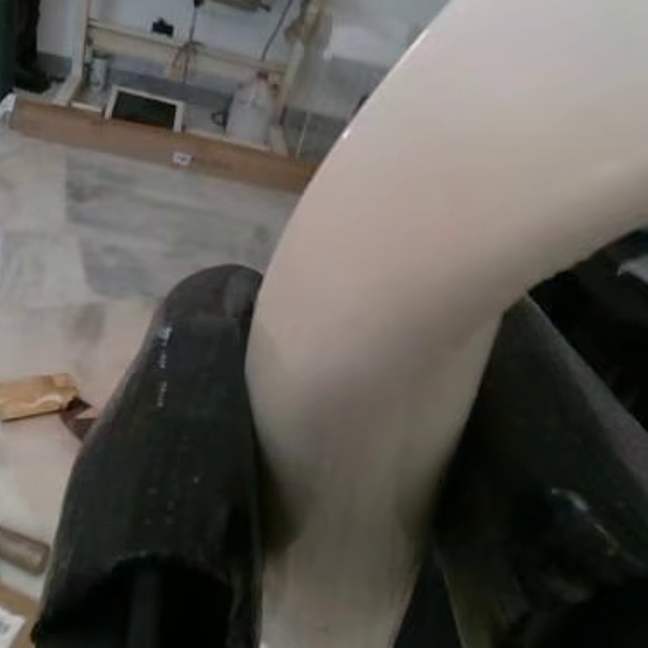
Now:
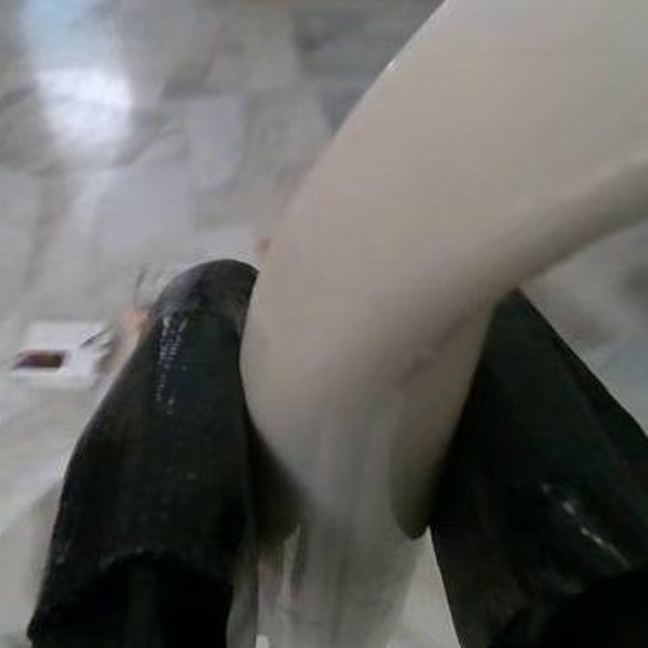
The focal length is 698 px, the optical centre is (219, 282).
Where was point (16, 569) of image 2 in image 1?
out of view
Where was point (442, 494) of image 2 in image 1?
on the gripper
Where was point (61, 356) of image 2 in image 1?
out of view
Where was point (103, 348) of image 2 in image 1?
out of view
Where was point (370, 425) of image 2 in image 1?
on the gripper
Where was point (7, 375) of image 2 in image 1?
out of view
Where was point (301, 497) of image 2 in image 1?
on the gripper
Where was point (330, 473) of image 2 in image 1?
on the gripper
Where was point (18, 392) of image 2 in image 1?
out of view
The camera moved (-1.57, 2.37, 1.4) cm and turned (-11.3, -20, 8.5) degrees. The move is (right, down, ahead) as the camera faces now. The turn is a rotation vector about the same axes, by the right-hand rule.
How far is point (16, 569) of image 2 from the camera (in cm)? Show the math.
Match in image 1: out of view, so can't triangulate
Estimated depth ≈ 86.8 cm
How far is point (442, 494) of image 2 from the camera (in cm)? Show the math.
Match in image 1: it moves with the camera, so can't triangulate
Estimated depth ≈ 6.9 cm
